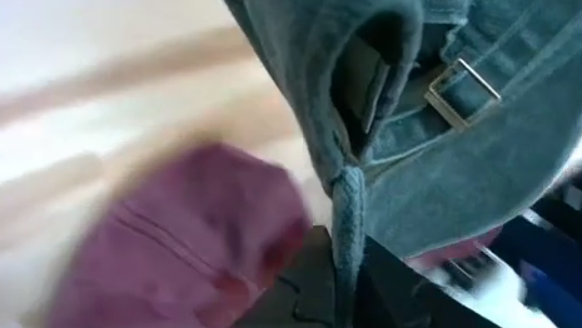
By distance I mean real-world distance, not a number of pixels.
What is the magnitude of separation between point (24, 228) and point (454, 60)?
0.244m

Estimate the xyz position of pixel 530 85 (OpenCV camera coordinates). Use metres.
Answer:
(0.091, -0.030, 0.151)

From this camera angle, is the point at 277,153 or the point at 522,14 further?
the point at 277,153

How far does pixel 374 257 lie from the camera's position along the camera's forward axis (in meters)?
0.086

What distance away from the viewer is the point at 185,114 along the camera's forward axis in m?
0.261

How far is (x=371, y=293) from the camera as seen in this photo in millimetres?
74

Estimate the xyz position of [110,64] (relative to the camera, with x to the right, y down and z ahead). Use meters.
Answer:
(-0.099, -0.055, 0.228)

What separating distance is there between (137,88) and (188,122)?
0.038 metres

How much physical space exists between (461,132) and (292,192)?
0.183m

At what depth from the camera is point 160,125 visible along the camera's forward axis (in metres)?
0.255

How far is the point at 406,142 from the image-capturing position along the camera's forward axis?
0.493 feet

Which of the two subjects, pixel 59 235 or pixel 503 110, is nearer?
pixel 503 110

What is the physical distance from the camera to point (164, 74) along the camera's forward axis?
0.804 feet

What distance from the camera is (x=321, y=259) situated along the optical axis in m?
0.085

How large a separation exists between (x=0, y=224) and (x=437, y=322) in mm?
251

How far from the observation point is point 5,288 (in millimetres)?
244

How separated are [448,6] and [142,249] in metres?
0.237

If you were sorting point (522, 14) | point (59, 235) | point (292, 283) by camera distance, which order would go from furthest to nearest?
point (59, 235) > point (522, 14) > point (292, 283)

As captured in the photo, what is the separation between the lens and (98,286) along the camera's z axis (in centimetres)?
27.2

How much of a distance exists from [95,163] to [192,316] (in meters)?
0.136

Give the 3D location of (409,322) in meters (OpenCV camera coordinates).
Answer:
(0.018, 0.024, 0.060)

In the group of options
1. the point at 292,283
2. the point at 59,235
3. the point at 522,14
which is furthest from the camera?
the point at 59,235

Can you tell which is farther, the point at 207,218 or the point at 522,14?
the point at 207,218
